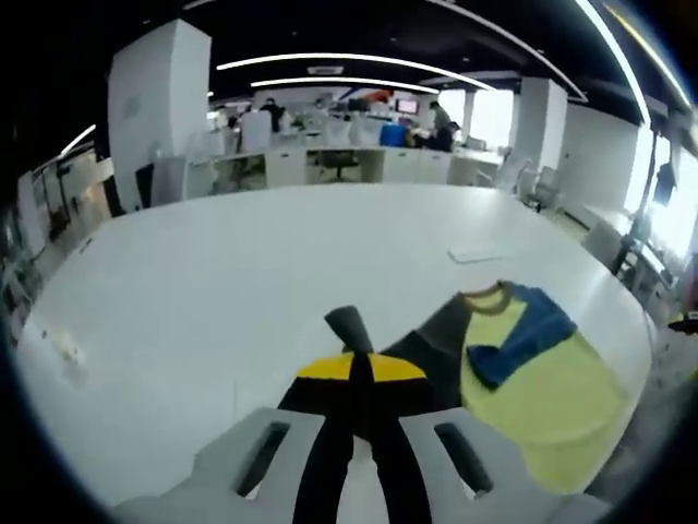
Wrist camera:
Point <412, 106> is how far from the camera, in metres? Round it. Number only.
=> 4.36
distance from point <412, 106> to point <260, 405>, in metres? Round it. Number only.
=> 5.65
Point <201, 355> — depth, in metres? Round it. Number only.
=> 0.27
what is distance of point <340, 144> to the camera
In metres, please. Round it. Number only.
=> 2.10
What's the camera depth reading for point <260, 405>, in metres? Round it. Number only.
=> 0.23
